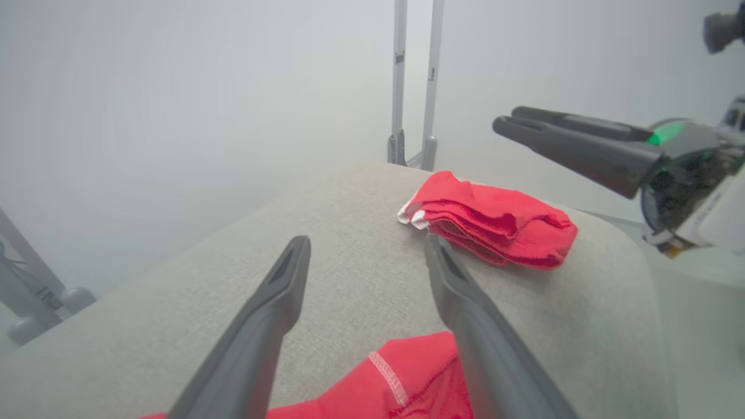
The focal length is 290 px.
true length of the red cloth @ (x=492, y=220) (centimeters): 16.7
